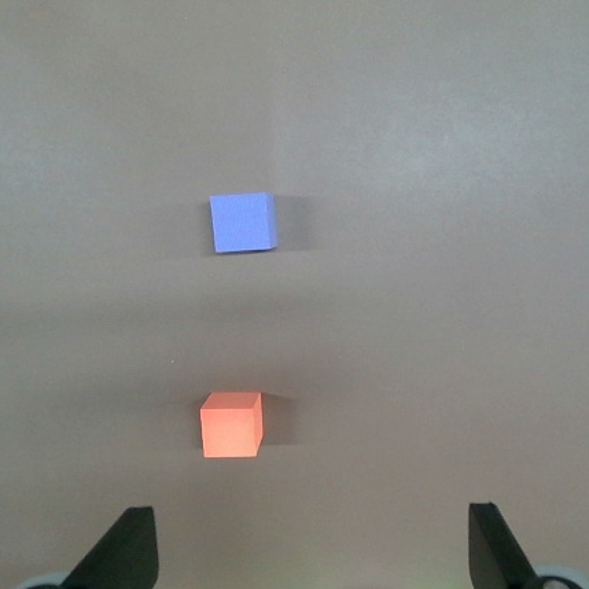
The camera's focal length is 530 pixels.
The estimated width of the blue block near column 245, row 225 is 67 mm.
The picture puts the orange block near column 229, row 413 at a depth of 619 mm.
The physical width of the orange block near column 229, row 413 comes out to 69 mm.
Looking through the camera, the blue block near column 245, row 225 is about 578 mm away.
